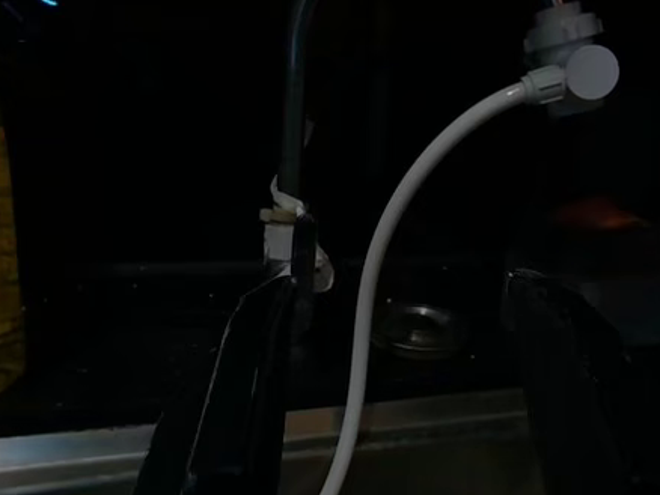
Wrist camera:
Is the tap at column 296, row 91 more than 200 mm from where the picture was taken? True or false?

true

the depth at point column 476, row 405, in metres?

Around 0.422 m.

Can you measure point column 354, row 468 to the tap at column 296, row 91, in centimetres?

The distance is about 24.1 cm.

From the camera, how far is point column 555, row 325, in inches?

The depth is 3.5 in.

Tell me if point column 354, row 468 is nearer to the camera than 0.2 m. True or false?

false

